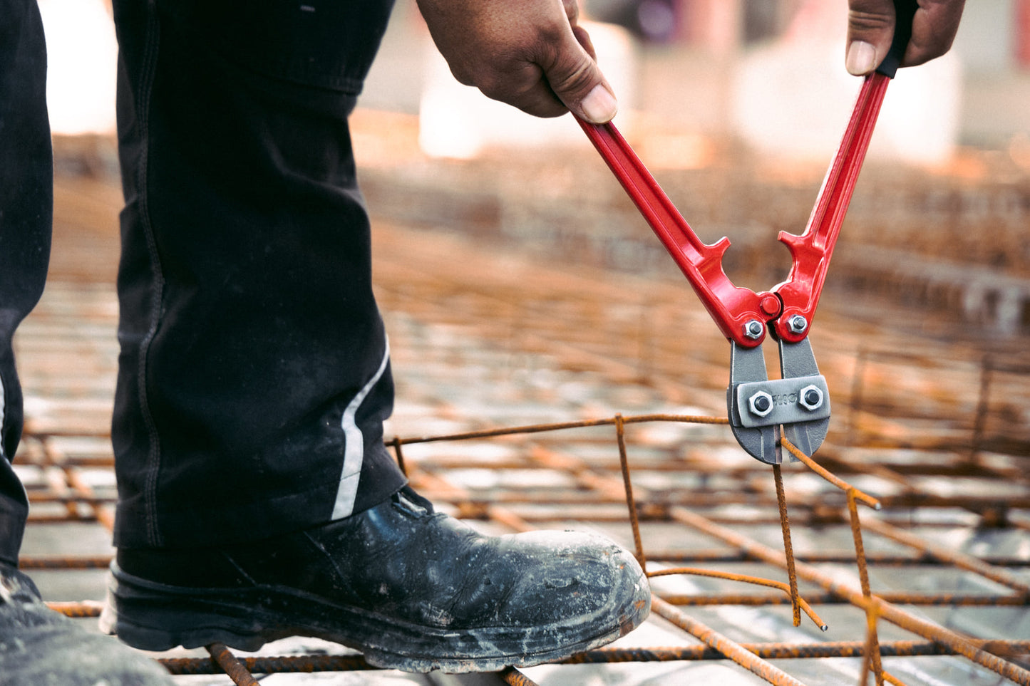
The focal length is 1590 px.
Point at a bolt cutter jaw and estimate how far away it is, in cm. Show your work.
Position in the image: (777, 401)
Endpoints: (759, 347), (780, 462)
Span in the image = sqrt((780 - 759)**2 + (462 - 347)**2) = 117 px
Physical span ~ 6.1 cm
Distance from the camera = focal length * physical span / span in the image = 1590 * 6.1 / 117 = 82.9 cm
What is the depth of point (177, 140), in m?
0.91
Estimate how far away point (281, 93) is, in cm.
90.6
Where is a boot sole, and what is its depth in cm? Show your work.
Position in the image: (347, 625)
Endpoints: (104, 613), (631, 630)
Span in the image = sqrt((631 - 104)**2 + (630 - 613)**2) = 527 px
Physical span ~ 30.4 cm
Distance from the camera = focal length * physical span / span in the image = 1590 * 30.4 / 527 = 91.7 cm
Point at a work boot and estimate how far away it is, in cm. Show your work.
Position in the image: (385, 591)
Endpoints: (109, 591), (649, 591)
Span in the image = 649 - 109 = 540 px
Physical span ~ 31.0 cm
Distance from the camera = focal length * physical span / span in the image = 1590 * 31.0 / 540 = 91.3 cm
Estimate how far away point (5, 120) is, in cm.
85.0
